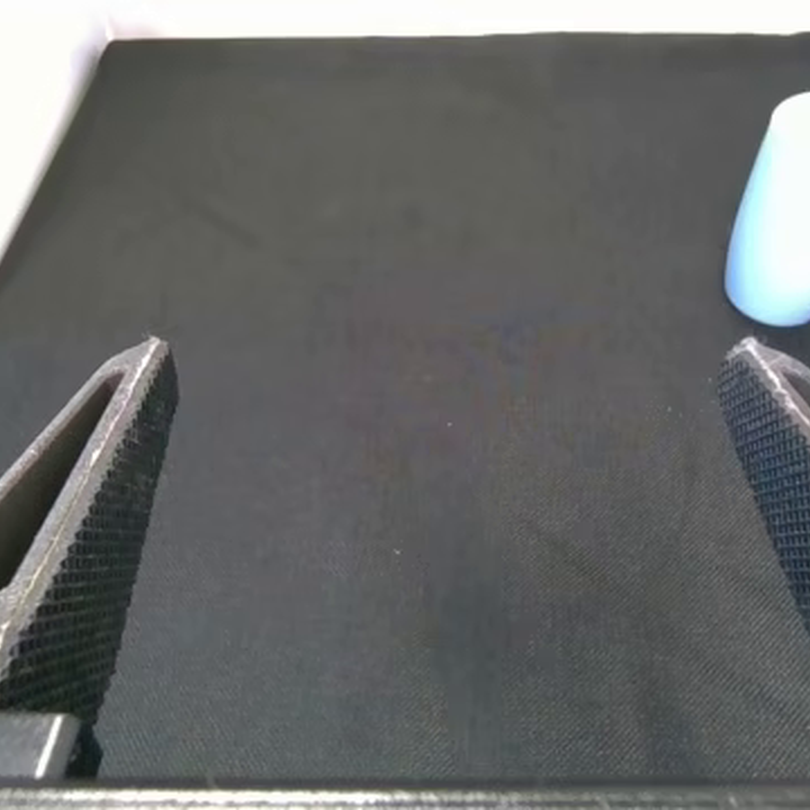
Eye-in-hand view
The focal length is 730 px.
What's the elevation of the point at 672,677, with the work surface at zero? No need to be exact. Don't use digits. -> zero centimetres
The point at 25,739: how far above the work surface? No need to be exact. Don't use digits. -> twenty-three centimetres
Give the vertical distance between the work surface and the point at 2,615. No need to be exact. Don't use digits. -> twenty-two centimetres
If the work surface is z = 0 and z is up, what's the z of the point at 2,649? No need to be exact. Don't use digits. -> twenty-two centimetres
